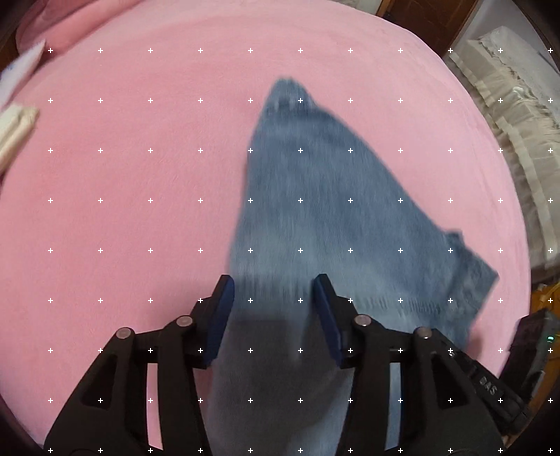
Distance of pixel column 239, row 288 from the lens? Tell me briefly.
Estimated at 13.1 centimetres.
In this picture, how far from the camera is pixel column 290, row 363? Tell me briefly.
Looks like 11.5 centimetres.
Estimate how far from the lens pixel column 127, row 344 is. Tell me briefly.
5.9 centimetres or so.
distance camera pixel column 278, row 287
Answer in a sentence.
The depth is 13.2 centimetres.
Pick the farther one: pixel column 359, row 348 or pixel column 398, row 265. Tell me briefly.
Farther: pixel column 398, row 265
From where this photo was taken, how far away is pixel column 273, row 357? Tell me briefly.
Somewhere near 11.6 centimetres.
